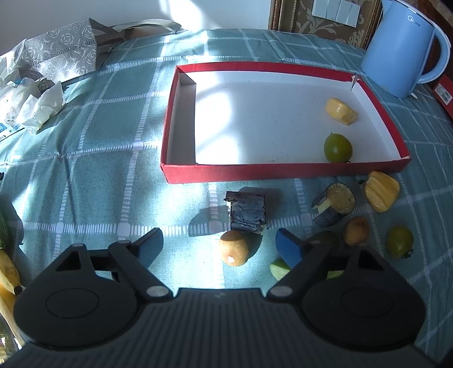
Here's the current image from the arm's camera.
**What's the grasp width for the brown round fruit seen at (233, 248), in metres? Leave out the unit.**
0.024

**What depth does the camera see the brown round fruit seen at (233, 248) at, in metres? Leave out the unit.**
0.159

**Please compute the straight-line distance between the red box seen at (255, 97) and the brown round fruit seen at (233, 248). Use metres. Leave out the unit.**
0.211

